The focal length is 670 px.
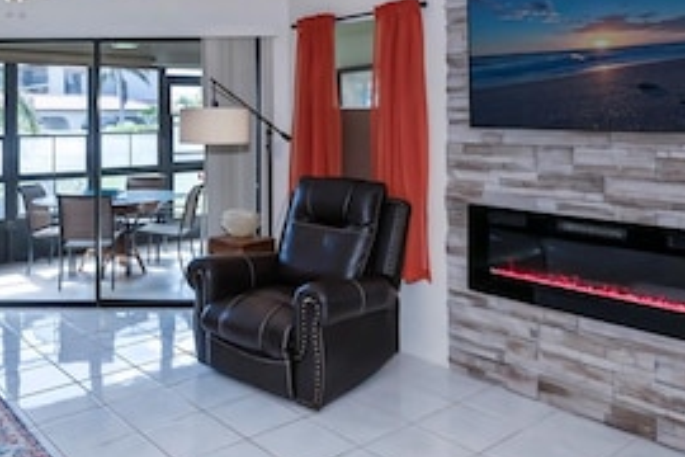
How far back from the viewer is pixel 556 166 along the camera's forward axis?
3.63m

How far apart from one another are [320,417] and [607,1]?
2.42 meters

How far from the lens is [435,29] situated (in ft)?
13.2

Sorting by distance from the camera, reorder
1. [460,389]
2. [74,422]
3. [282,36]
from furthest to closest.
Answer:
1. [282,36]
2. [460,389]
3. [74,422]

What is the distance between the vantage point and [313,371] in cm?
350

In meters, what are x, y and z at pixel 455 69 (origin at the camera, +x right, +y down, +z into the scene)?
(0.63, -0.94, 3.95)

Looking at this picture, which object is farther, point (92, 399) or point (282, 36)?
point (282, 36)

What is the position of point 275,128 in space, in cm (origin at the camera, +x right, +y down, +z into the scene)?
(-54, -78, 505)

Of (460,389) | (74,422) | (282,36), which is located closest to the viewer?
(74,422)

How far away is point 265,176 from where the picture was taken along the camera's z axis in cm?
532

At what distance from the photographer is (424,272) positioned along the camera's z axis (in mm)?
4196

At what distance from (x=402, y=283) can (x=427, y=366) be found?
1.66ft

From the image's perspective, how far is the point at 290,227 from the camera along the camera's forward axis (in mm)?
4333

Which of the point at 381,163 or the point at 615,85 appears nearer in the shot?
the point at 615,85

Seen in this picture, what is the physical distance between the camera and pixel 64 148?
5.20 m

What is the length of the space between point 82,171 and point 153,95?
2.78ft

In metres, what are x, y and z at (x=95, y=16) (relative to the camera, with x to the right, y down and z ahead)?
(-1.88, -1.60, 4.71)

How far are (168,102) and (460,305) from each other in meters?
2.75

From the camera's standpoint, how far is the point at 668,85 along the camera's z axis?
10.5 feet

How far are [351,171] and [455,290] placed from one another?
1.05 metres

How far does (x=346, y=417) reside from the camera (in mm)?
3515

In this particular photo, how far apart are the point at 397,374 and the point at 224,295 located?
1.10 m
